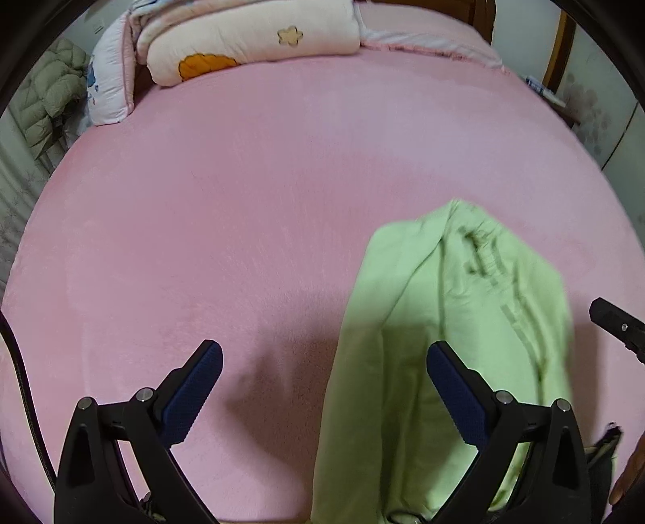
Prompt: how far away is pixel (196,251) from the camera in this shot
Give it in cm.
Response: The depth is 21.0 cm.

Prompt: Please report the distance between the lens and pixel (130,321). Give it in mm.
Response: 180 mm.

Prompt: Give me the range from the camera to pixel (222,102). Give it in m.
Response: 0.364 m, roughly.

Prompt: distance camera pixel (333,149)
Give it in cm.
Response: Approximately 26.5 cm.

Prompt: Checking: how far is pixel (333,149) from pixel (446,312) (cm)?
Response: Close to 21.4 cm.

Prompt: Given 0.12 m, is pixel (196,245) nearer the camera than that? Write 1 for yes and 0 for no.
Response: 0

